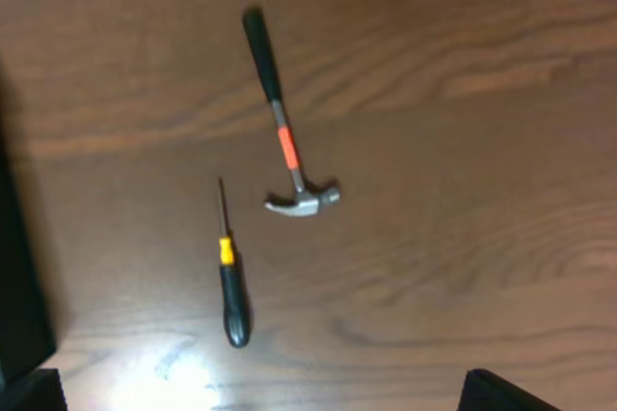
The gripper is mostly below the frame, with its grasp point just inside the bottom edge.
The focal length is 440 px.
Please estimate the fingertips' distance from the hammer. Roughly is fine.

12 inches.

